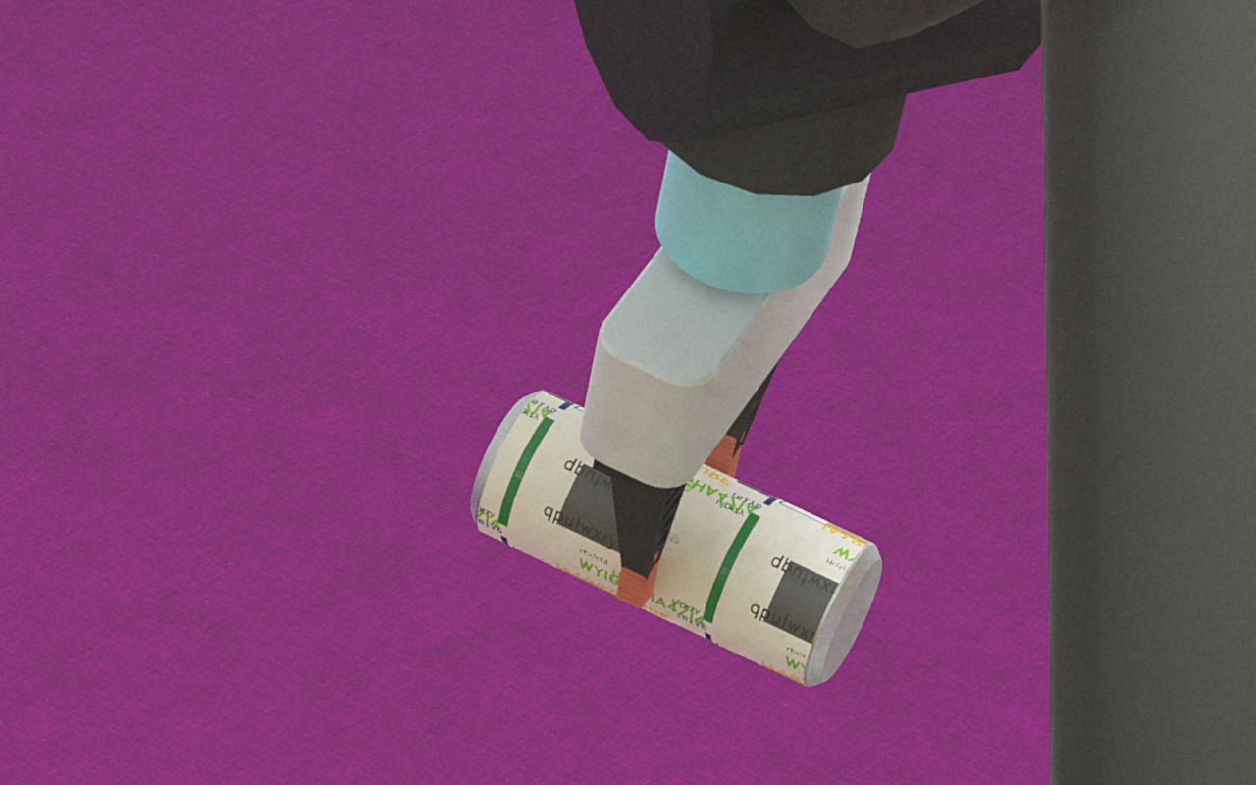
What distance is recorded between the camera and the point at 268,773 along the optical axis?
11.102 feet

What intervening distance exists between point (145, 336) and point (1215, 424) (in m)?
2.650

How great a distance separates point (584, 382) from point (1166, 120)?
2585 mm

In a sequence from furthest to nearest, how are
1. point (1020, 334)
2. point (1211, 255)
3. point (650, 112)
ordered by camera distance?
point (1020, 334) > point (650, 112) > point (1211, 255)

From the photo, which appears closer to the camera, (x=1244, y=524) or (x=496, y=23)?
(x=1244, y=524)

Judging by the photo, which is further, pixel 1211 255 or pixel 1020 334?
pixel 1020 334

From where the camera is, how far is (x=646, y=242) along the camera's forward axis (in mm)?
4010

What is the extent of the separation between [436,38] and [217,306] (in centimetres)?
48.7

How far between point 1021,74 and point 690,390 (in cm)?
276.5

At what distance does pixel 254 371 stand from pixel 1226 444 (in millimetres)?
2590

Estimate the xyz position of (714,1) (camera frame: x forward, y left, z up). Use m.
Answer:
(1.424, -0.025, 0.112)

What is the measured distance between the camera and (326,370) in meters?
3.835

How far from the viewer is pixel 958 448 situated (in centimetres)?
375.0

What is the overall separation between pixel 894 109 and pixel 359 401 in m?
2.302

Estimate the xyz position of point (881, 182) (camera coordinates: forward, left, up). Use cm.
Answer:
(410.1, -21.0, 17.4)

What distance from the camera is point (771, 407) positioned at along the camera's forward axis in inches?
149.48

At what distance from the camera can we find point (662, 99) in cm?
147.1

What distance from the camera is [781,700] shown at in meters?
3.466

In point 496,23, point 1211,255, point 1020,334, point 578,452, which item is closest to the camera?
point 1211,255

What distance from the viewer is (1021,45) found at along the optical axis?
1.487 meters

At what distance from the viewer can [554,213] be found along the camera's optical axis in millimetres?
4049

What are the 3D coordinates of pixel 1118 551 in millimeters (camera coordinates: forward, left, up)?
(1304, -129, -42)
